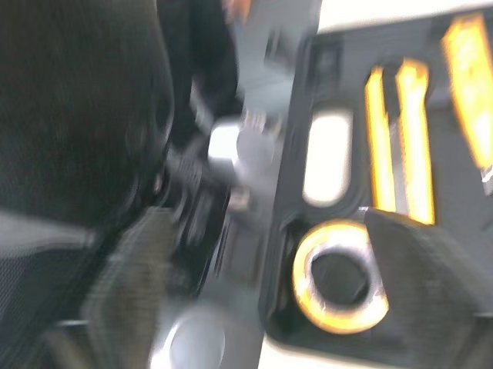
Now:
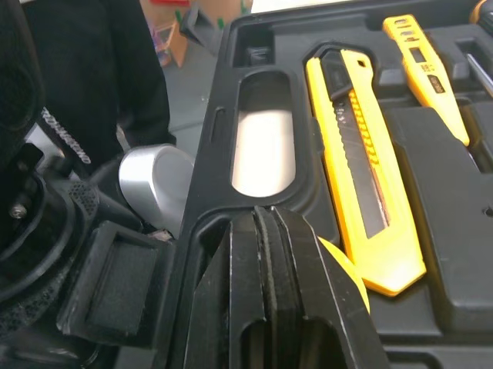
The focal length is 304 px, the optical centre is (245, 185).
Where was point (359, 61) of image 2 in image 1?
[414, 82]
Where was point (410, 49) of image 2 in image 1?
[463, 71]
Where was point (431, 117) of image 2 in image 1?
[464, 143]
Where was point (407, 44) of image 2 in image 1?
[461, 66]
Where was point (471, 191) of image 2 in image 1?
[479, 210]
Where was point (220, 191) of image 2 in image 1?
[296, 197]
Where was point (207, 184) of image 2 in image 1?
[287, 192]
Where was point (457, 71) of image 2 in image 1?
out of view
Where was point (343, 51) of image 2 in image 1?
[400, 72]
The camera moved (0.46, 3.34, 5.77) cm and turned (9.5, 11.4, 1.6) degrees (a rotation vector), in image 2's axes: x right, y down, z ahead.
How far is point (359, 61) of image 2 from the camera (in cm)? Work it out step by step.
In image 1: (414, 82)
Lens distortion: small
Without the rotation = (414, 82) rotated by (-9.5, -11.4, -1.6) degrees = (335, 138)
Shift in y = 138 - 61 = 77 px
Pixels from centre = 138 - 185 = -47 px
Depth = (focal length * move down - pixels from centre * move ahead) / shift = (304 * 3.34 - (-47) * 5.77) / 77 = (1015.36 - (-271.19)) / 77 = 1286.55 / 77 = 16.7 cm
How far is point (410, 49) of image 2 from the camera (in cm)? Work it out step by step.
In image 1: (463, 71)
Lens distortion: too large to triangulate
Depth ≈ 16.4 cm
